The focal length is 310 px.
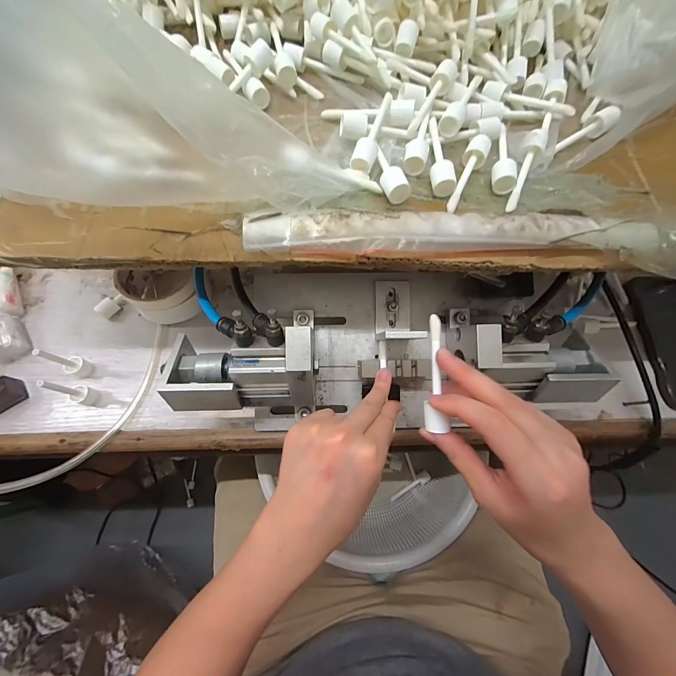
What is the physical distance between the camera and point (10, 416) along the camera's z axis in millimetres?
327

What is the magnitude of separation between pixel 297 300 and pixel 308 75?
22.9 centimetres

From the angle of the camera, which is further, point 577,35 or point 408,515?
point 408,515

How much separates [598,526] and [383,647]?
0.818 ft

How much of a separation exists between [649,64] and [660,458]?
1.601 metres

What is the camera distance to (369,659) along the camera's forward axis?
11.53 inches

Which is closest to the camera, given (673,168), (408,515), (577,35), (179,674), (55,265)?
(179,674)

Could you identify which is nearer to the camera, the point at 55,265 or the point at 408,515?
the point at 55,265

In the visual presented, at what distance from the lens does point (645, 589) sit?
20.6cm

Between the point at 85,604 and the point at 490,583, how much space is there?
0.626m

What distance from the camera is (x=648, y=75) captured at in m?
0.234

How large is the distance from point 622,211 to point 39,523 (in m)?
1.352

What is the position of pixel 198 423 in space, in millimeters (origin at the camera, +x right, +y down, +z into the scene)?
(-151, 92, 330)

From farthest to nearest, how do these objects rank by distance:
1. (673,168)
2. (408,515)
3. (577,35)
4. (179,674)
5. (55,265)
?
(408,515) > (577,35) > (673,168) > (55,265) > (179,674)

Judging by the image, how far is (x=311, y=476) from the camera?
199 millimetres

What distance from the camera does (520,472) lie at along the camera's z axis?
6.67 inches

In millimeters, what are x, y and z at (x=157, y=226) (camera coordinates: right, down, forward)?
(-142, -88, 241)

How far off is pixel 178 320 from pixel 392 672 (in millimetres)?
421

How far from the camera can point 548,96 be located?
11.25 inches

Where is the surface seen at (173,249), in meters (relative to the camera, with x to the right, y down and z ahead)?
(-0.125, -0.067, 0.233)

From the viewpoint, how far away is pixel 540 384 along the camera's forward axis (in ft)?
0.873

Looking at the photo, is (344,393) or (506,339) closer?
(506,339)

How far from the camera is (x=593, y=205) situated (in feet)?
0.817
